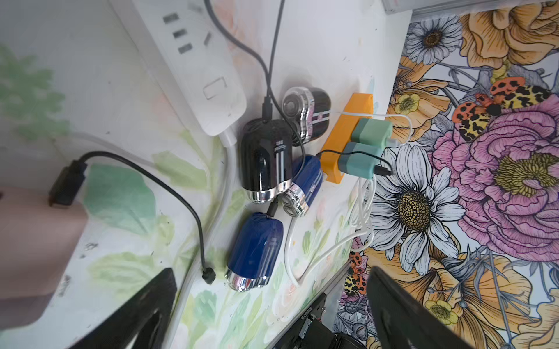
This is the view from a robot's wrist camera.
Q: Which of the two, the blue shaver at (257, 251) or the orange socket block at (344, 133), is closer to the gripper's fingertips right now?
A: The blue shaver.
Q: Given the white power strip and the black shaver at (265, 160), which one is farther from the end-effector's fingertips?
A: The white power strip.
